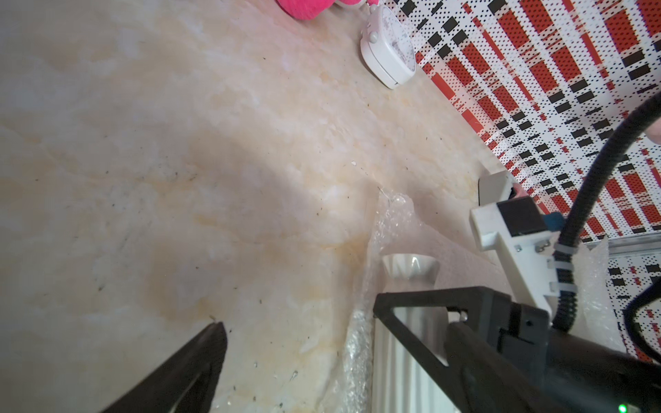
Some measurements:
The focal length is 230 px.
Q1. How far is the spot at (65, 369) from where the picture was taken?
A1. 4.6 inches.

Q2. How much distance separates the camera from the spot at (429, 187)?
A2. 13.6 inches.

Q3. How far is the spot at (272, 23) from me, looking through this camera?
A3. 10.5 inches.

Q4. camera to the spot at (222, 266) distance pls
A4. 6.6 inches.

